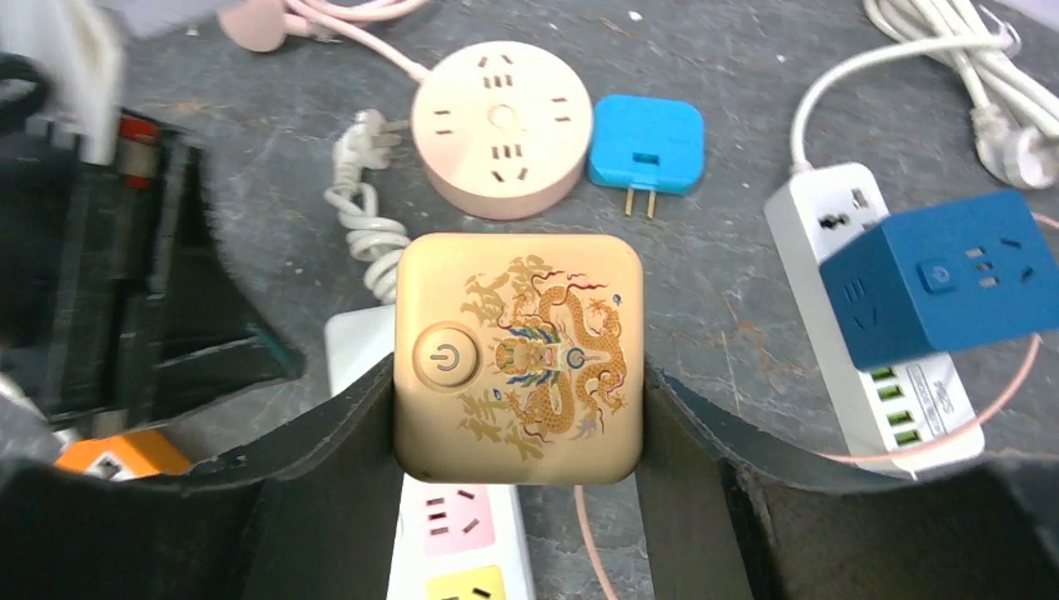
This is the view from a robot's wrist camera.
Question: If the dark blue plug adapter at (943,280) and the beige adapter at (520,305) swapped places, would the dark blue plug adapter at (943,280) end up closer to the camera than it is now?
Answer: yes

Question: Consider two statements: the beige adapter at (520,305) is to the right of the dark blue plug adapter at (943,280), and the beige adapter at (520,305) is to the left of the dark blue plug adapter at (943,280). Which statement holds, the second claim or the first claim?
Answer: the second claim

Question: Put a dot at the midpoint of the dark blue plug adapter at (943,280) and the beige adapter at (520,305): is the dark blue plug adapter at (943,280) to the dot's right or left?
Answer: right

